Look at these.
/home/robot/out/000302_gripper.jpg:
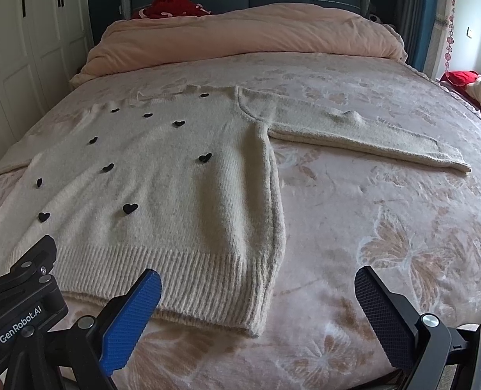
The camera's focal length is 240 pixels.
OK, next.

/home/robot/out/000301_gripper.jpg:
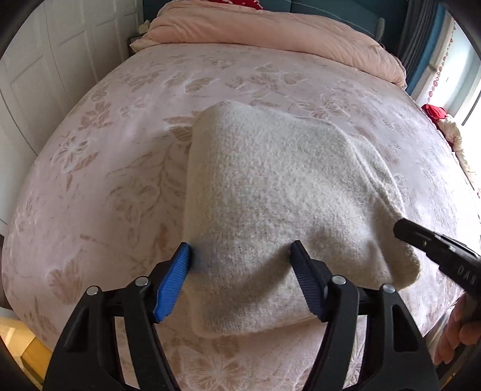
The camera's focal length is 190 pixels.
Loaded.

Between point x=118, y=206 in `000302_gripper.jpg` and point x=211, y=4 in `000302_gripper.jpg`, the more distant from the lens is point x=211, y=4 in `000302_gripper.jpg`.
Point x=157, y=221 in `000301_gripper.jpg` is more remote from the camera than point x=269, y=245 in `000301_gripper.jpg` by 0.073 m.
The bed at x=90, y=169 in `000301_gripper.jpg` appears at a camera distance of 0.212 m.
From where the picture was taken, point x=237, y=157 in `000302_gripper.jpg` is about 0.345 m away.
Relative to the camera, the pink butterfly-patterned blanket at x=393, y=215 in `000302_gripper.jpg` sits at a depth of 0.265 m.
